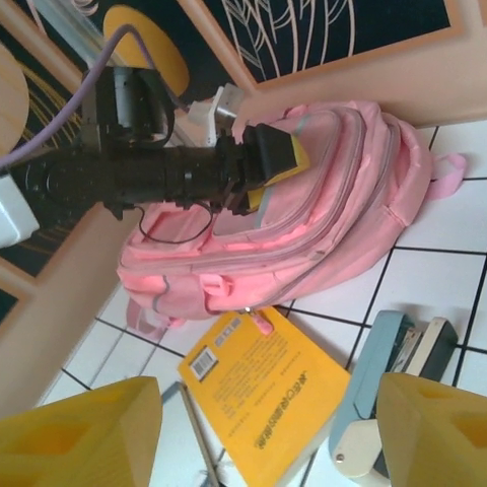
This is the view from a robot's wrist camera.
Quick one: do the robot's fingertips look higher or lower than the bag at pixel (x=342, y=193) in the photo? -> Lower.
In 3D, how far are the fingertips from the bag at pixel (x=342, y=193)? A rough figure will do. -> Approximately 36 centimeters.
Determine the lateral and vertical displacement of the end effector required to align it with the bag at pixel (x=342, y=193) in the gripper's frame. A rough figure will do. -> 9 centimeters to the right, 7 centimeters down.
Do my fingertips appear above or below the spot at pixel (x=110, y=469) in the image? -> Above.
